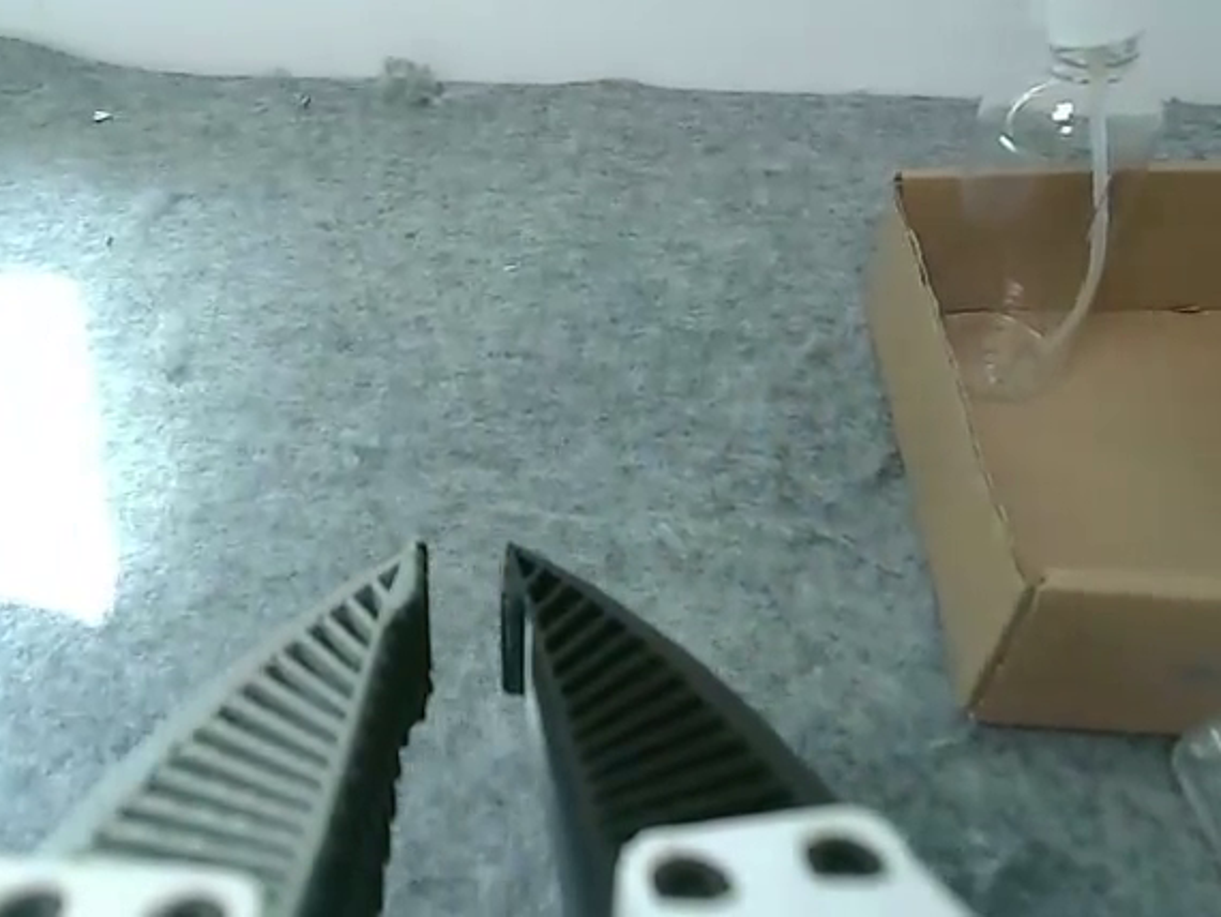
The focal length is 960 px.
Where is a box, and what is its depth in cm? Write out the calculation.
Position in the image: (965, 446)
Opposite edges: (1044, 172), (1044, 727)
Span in pixels = 727 - 172 = 555 px
True span ≈ 13.9 cm
Distance = focal length * true span / span in pixels = 960 * 13.9 / 555 = 24.0 cm
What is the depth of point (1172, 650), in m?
0.190
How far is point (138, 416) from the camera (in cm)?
32.2
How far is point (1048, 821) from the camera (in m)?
0.206
